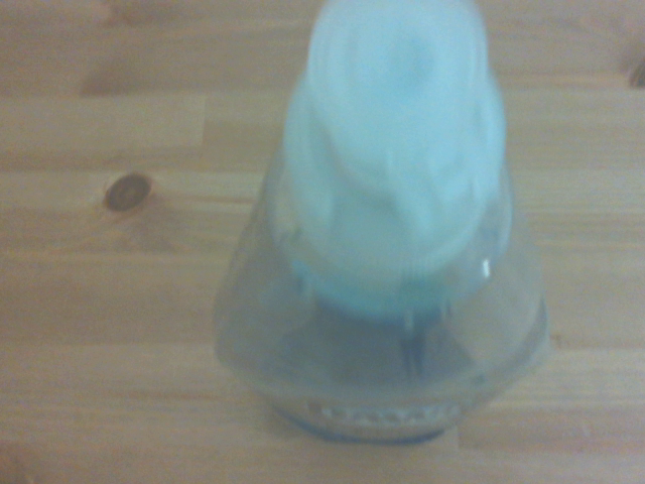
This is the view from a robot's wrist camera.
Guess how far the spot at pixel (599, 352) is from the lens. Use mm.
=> 302 mm.
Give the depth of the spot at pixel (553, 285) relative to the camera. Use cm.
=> 31.4 cm.
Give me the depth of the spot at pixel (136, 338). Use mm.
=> 321 mm.
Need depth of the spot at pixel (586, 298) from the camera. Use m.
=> 0.310 m.
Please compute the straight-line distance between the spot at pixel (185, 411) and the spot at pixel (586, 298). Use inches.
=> 8.2 in.
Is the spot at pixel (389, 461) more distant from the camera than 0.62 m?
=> No.
